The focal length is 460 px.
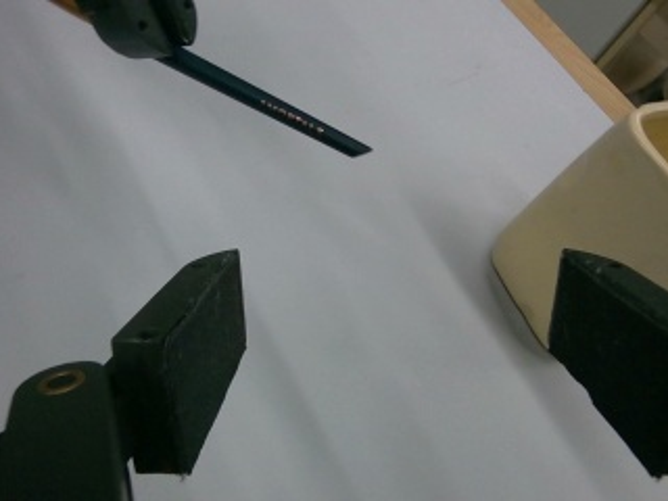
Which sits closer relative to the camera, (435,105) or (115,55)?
(115,55)

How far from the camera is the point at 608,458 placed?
0.21 metres

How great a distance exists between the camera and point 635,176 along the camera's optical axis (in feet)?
0.55

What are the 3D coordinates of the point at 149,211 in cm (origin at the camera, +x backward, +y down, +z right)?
(-21.6, -1.8, -8.6)

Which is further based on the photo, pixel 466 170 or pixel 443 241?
pixel 466 170

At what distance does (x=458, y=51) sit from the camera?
36.0 cm

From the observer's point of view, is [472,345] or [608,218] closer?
[608,218]

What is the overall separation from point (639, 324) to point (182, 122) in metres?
0.23

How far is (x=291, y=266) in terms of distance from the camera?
22.1cm

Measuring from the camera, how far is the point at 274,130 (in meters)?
0.26

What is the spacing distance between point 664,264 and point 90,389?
0.19 m

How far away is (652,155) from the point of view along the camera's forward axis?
6.29 inches

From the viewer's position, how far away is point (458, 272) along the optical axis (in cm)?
24.7

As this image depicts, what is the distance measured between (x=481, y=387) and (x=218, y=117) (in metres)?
0.20

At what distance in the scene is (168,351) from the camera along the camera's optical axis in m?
0.07

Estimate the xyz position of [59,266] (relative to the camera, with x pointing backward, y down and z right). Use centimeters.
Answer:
(-19.3, 0.6, -11.3)

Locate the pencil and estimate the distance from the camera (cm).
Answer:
[272,101], 14.3 cm

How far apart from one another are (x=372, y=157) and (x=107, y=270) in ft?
0.51

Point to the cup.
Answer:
[648,197]
